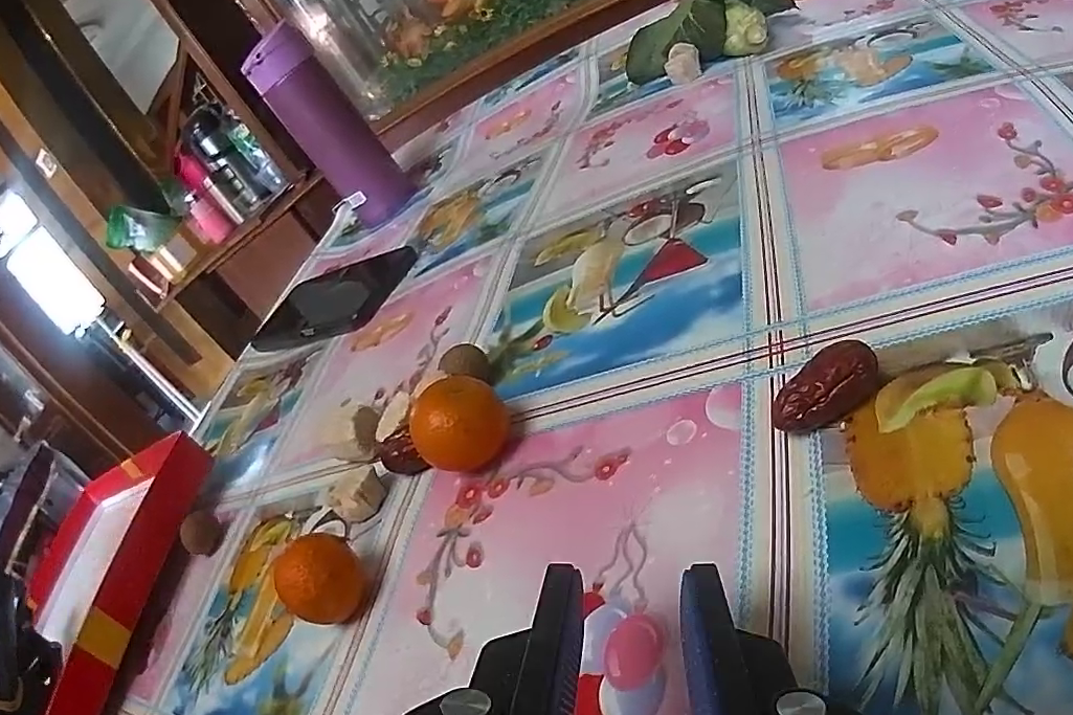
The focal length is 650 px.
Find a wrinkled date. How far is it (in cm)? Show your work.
Pixel: (840, 377)
Opposite edges: (773, 425), (875, 353)
Size in the image = sqrt((875 - 773)^2 + (425 - 353)^2) = 125 px
Real size: about 3.3 cm
Distance = focal length * real size / size in the image = 650 * 3.3 / 125 = 17.2 cm
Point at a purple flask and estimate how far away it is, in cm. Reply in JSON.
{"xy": [282, 65], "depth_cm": 44.9}
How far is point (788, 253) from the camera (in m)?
0.226
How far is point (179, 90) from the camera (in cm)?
153.6
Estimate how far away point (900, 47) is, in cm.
30.9
